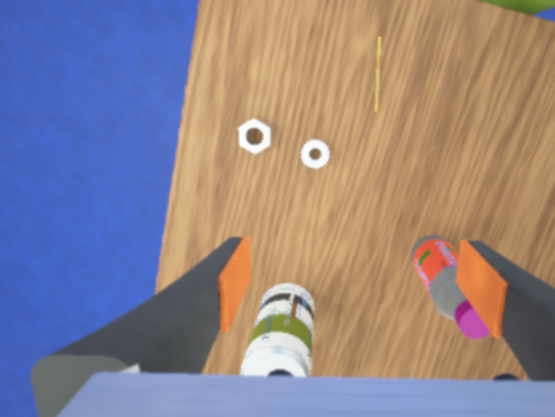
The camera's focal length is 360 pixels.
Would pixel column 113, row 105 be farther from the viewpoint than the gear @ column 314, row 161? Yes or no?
yes

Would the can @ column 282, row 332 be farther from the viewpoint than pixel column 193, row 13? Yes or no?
no

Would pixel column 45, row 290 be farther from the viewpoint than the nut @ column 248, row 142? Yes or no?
yes

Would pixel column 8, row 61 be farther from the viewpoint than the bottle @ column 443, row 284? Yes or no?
yes

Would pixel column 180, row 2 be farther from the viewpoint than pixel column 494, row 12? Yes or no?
yes

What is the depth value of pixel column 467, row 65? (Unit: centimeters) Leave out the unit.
34.6

